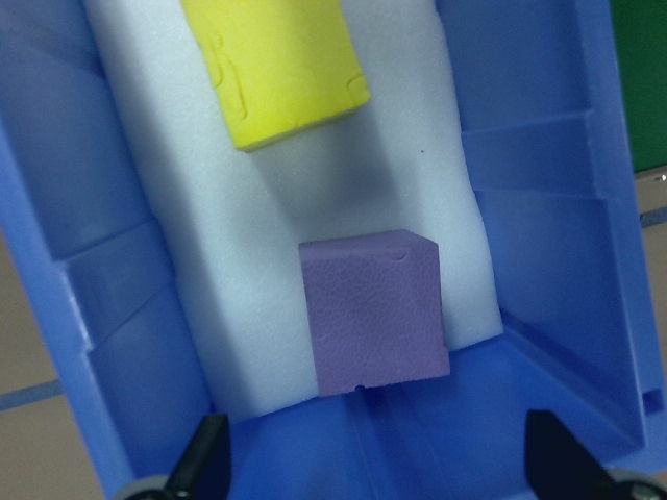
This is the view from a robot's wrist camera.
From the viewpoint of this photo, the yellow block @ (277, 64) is 19.0 cm away.
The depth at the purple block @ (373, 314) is 20.7 cm.
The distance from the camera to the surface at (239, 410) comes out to 26.9 cm.
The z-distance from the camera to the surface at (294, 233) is 25.8 cm.
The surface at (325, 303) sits 20.5 cm from the camera.
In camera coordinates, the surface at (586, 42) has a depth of 15.6 cm.
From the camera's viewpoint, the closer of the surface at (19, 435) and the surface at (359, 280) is the surface at (359, 280).
